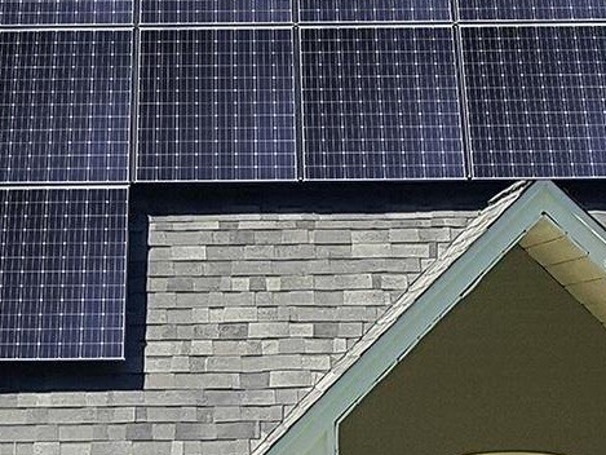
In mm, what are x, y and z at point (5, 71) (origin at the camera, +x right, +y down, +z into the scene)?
(-2047, -1072, 14787)

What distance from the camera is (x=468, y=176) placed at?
47.1 feet

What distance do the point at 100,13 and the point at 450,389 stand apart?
3.66 m

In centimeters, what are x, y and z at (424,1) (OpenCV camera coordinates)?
(87, -161, 1545)

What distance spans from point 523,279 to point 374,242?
106 centimetres

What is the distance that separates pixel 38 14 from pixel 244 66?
1.56m

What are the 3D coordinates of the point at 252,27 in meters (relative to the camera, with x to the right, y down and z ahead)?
(-0.36, -1.40, 15.15)

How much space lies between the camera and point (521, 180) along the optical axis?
46.6 feet

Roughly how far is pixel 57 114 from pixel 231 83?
1.23 m

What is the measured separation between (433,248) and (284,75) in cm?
175

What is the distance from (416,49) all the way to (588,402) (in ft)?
9.05

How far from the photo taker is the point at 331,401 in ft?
39.1

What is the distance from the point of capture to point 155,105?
47.9 ft

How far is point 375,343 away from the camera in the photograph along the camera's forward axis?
39.2 feet

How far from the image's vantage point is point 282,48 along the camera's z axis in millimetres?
15041

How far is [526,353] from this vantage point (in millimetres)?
14347

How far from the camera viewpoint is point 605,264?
12.4 meters

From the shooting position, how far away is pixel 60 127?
47.3 feet
